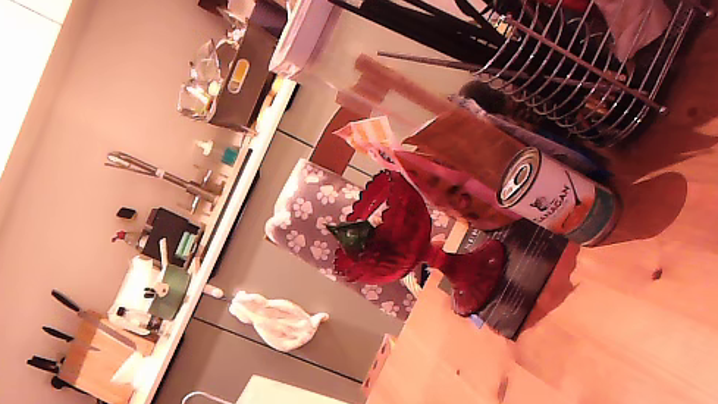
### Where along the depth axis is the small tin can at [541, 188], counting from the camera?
Maybe 53.6 cm.

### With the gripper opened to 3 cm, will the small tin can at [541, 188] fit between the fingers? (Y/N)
N

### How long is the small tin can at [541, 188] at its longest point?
My estimate is 10.0 cm.

